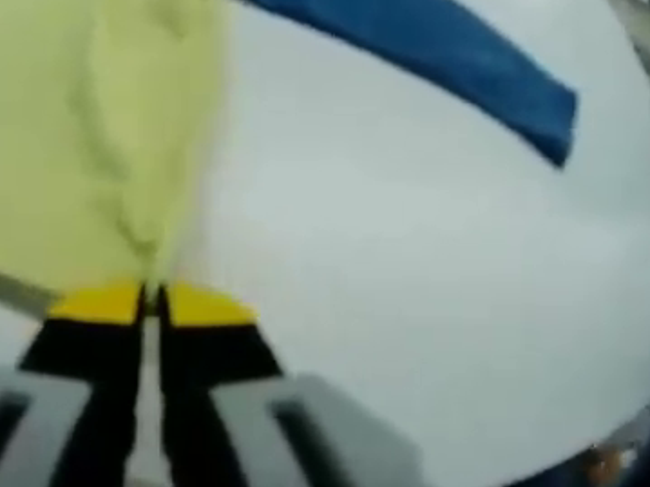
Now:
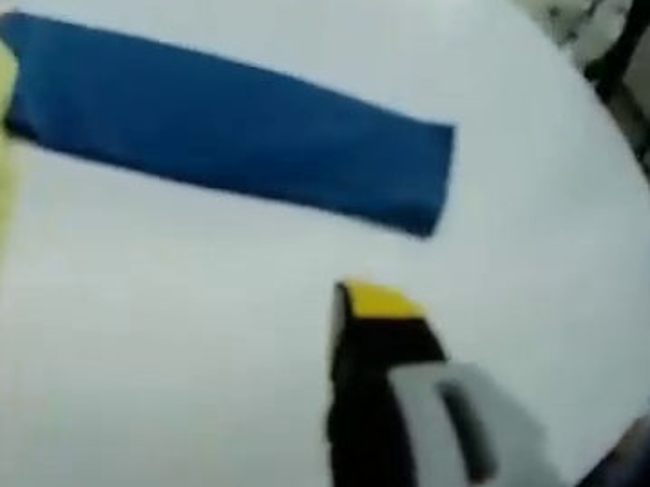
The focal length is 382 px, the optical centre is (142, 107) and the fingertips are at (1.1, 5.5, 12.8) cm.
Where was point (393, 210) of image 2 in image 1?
[537, 137]
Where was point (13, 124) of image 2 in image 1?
out of view
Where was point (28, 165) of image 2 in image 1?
[237, 20]
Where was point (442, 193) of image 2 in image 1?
[569, 140]
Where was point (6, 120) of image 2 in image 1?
out of view
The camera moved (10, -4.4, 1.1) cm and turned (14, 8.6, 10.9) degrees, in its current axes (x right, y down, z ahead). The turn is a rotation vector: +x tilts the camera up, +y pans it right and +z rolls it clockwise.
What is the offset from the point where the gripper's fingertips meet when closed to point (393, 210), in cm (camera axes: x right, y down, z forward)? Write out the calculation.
Match in image 1: (537, 137)
Lens distortion: too large to triangulate
Depth by eye ~ 16.6 cm
Right of the camera ~ 13.4 cm
Down from the camera ~ 5.5 cm
From the fingertips = (right, down, depth) - fingertips = (13.4, 5.5, 16.6) - (1.1, 5.5, 12.8) = (12.3, 0.0, 3.8) cm
Between the fingers? no
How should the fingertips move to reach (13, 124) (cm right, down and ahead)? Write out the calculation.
Match in image 1: out of view, so can't triangulate
Depth by eye ~ 27.3 cm
Right of the camera ~ -9.7 cm
Down from the camera ~ 1.3 cm
From the fingertips = (right, down, depth) - fingertips = (-9.7, 1.3, 27.3) - (1.1, 5.5, 12.8) = (-10.8, -4.2, 14.5) cm
Between the fingers? no
